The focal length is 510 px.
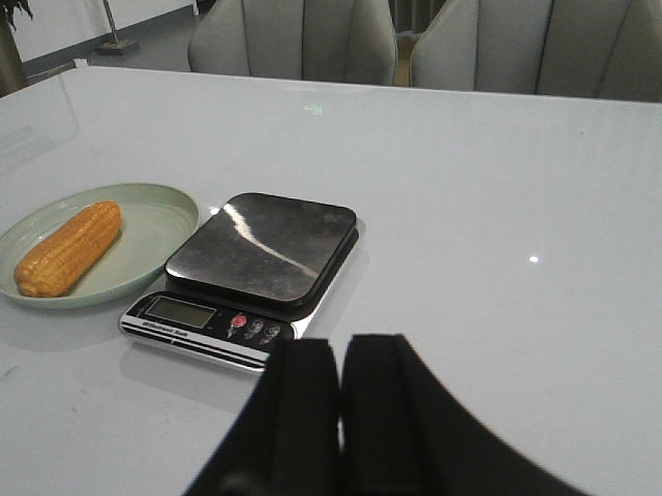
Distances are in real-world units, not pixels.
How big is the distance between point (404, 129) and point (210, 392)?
1.583 ft

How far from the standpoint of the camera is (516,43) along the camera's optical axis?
1034 mm

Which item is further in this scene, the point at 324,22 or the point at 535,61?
the point at 324,22

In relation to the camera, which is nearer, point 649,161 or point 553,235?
point 553,235

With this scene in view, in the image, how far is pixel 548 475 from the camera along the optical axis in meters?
0.067

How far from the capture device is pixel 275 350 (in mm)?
107

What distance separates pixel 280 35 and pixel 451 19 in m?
0.397

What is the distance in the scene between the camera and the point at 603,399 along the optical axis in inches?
13.65

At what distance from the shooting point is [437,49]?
3.368 feet

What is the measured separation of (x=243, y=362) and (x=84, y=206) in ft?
1.042

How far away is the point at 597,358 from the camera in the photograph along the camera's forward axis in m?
0.376

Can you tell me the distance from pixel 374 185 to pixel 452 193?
90 mm

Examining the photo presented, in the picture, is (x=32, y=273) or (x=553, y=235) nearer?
(x=32, y=273)

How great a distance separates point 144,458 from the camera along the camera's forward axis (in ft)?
1.092

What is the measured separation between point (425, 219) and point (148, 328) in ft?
0.960

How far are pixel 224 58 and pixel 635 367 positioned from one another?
1.063 meters

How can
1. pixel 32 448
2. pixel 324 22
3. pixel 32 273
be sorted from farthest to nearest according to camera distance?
pixel 324 22, pixel 32 273, pixel 32 448

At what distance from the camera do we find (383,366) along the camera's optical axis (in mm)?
101

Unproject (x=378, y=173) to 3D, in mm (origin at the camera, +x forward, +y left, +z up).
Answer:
(627, -62, 77)

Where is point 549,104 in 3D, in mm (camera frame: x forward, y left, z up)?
(765, -331, 195)

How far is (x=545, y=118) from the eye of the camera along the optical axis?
0.724m

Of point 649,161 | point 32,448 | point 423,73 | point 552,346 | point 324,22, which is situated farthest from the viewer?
point 324,22

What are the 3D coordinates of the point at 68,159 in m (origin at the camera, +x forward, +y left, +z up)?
(0.717, 0.362, 0.106)
